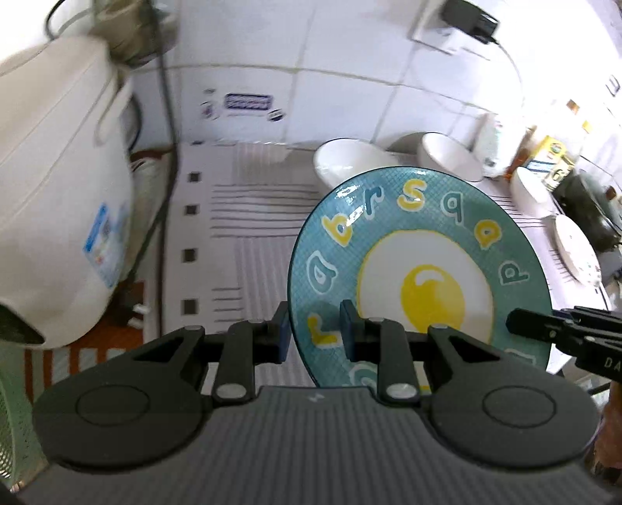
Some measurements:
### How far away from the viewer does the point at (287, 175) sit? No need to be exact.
38 cm from the camera.

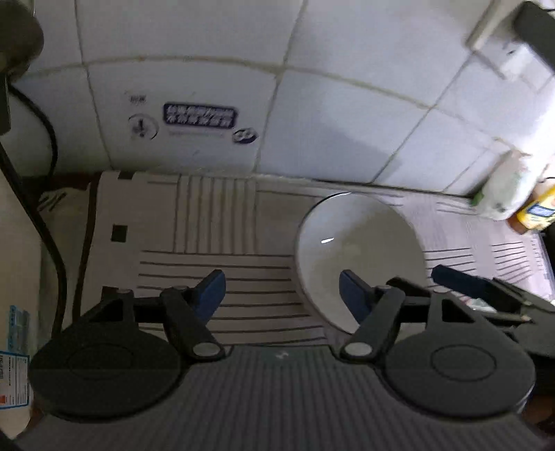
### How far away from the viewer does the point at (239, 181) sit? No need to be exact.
26 cm from the camera.

